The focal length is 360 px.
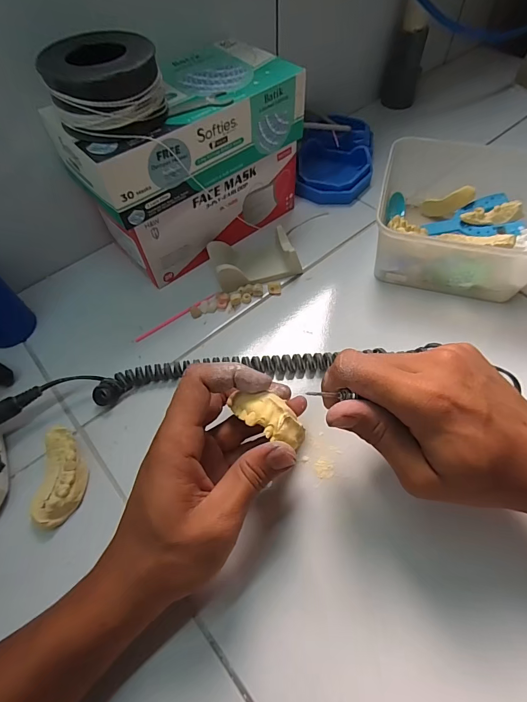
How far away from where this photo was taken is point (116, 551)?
207mm

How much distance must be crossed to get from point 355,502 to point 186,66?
1.343 feet

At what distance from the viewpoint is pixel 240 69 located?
1.103ft

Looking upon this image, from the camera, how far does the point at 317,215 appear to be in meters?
0.436

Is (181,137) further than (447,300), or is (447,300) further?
(447,300)

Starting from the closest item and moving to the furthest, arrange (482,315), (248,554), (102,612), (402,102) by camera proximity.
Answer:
(102,612) < (248,554) < (482,315) < (402,102)

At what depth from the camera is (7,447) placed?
29.8cm

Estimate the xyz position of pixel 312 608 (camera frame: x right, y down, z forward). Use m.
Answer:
(0.031, 0.165, 0.233)

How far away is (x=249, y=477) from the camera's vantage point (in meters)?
0.219

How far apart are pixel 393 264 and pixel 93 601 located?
0.355 m

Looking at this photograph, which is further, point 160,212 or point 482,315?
point 482,315

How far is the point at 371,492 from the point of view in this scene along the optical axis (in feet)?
0.881

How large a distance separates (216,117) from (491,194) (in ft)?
1.024

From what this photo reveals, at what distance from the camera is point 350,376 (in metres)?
0.211

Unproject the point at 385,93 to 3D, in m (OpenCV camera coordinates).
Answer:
(0.187, -0.396, 0.557)

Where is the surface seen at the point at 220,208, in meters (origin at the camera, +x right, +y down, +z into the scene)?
(-0.044, -0.144, 0.367)

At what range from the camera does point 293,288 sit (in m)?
0.385

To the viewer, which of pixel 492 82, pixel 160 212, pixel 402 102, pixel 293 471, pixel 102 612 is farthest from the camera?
pixel 492 82

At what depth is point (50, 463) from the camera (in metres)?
0.280

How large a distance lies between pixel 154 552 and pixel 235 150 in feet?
1.056

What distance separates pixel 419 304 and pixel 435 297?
0.017m

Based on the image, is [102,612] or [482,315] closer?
[102,612]

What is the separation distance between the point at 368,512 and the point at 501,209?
338 mm
